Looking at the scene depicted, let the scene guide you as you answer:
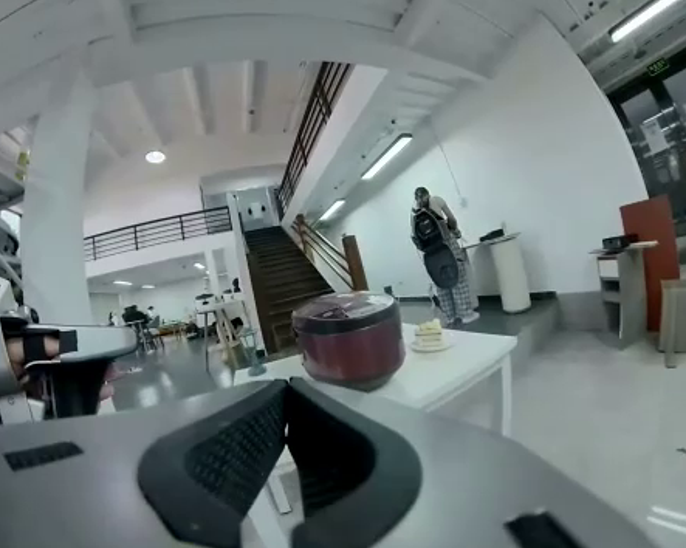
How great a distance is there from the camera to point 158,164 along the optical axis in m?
5.59

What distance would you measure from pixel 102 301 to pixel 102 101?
6.04m

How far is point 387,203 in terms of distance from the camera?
430.2 cm

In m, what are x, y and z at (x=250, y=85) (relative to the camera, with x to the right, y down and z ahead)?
(-2.238, -5.039, 4.801)

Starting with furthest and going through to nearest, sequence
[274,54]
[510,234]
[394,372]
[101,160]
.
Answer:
[101,160]
[510,234]
[274,54]
[394,372]

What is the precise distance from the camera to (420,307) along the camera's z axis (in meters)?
3.95

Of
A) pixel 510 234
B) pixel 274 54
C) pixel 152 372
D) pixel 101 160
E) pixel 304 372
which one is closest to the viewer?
pixel 304 372

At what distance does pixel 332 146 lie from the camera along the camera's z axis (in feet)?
9.61

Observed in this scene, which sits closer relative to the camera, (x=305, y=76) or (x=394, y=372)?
(x=394, y=372)

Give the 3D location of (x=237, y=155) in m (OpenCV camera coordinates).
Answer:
(-3.372, -3.988, 6.677)

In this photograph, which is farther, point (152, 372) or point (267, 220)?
point (267, 220)

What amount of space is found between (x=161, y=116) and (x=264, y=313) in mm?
6681

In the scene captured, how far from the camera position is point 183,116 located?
4962 mm

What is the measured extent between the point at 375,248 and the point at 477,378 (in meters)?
4.61

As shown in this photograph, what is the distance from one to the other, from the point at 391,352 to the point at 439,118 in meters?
3.39

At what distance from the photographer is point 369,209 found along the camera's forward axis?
16.026 feet

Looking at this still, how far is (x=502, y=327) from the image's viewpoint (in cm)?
205.1

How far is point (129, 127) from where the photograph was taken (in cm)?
411.9

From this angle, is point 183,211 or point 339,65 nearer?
point 339,65

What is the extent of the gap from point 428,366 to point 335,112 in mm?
3017

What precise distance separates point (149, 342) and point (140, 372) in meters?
2.06

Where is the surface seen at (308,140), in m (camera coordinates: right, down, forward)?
(-0.542, -2.432, 3.842)

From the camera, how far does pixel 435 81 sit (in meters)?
2.19
